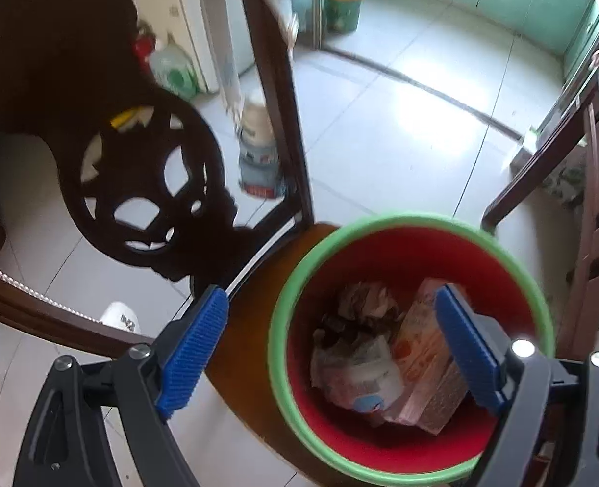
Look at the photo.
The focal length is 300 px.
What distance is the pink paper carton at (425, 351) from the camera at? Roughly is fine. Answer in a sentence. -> The pink paper carton at (425, 351) is at a depth of 28 cm.
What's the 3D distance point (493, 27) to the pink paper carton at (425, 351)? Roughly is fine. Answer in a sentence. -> Point (493, 27) and the pink paper carton at (425, 351) sit about 250 cm from each other.
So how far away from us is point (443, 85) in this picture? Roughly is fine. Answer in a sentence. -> The z-distance from the camera to point (443, 85) is 122 cm.
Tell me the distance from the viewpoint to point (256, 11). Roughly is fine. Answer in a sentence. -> The camera sees point (256, 11) at a depth of 22 cm.
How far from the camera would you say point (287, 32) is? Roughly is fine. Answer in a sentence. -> Point (287, 32) has a depth from the camera of 24 cm.
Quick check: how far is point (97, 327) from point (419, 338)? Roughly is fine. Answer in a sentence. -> A straight line from point (97, 327) to point (419, 338) would be 35 cm long.
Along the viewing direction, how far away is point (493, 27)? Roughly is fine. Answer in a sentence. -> From the viewpoint of this photo, point (493, 27) is 149 cm away.
